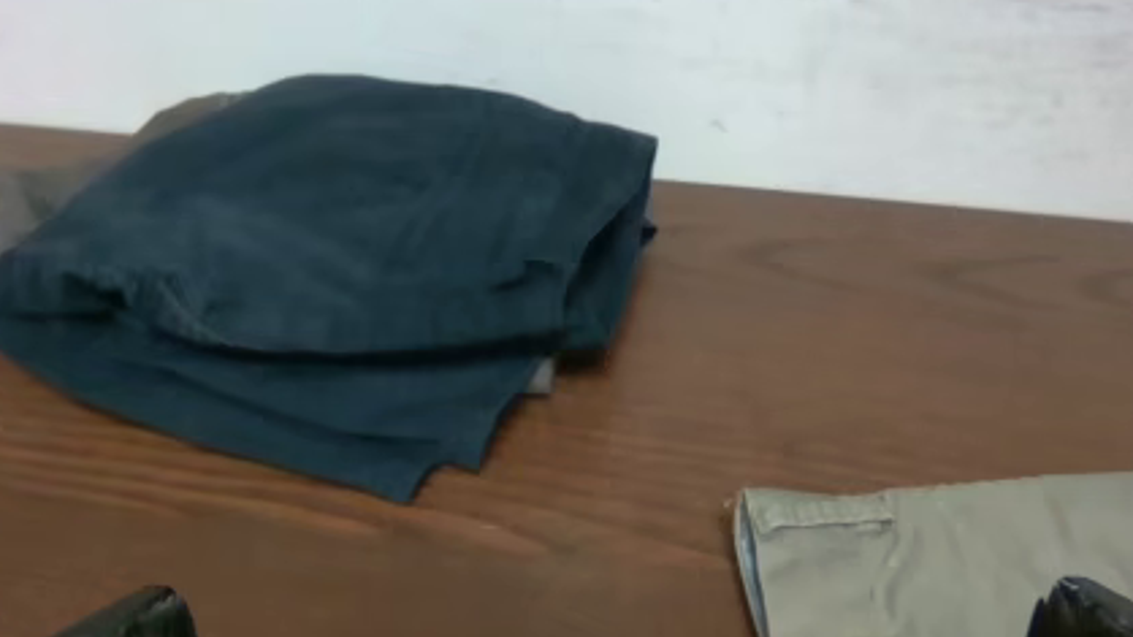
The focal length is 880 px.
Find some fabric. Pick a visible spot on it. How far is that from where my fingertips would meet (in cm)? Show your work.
Where the fingertips would meet: at (606, 630), depth ≈ 9.5 cm
Fabric: at (304, 288), depth ≈ 38.4 cm
Forward = object depth - fingertip depth = 38.4 - 9.5 = 28.9 cm
Right of the fingertips ≈ -13.4 cm
Down from the fingertips ≈ -4.7 cm
Distance = √(forward² + right² + down²) = √(28.9² + (-13.4)² + (-4.7)²) = 32.2 cm
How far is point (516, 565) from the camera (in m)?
0.315
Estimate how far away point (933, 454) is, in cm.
38.3
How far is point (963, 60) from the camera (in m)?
0.560
